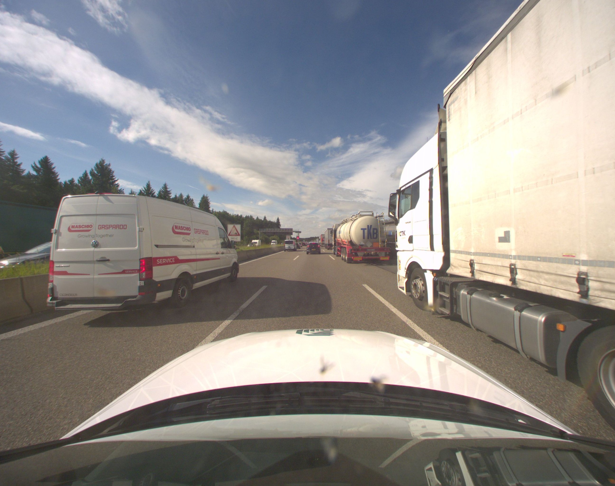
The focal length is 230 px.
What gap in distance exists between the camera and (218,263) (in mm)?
7643

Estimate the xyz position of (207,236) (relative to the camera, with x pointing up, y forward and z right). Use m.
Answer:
(0.16, 7.00, -3.18)

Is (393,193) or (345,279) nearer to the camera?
(393,193)

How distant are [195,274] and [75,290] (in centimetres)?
244

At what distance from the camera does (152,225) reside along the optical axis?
184 inches

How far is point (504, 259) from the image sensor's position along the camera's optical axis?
112 inches

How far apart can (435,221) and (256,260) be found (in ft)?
59.0

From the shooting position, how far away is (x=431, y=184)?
4461 millimetres

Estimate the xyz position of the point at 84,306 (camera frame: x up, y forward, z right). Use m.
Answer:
(-1.05, 3.82, -3.78)

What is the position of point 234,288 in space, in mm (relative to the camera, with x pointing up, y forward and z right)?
(-1581, 7849, -2640)

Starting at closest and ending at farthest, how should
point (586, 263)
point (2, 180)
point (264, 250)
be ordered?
point (586, 263)
point (264, 250)
point (2, 180)

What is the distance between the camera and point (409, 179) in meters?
5.62

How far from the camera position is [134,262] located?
4.19 metres

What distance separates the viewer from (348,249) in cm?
1600

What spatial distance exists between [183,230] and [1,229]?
54.7 feet

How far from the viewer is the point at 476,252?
3.28 meters

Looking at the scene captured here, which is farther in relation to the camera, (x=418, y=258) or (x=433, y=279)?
(x=418, y=258)

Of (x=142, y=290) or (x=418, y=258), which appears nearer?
(x=142, y=290)

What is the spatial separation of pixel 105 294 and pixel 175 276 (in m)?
1.63

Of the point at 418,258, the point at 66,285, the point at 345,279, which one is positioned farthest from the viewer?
the point at 345,279

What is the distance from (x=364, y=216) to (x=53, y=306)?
45.0 ft

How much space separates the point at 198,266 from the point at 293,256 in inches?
723

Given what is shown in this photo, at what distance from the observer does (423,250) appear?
4972mm
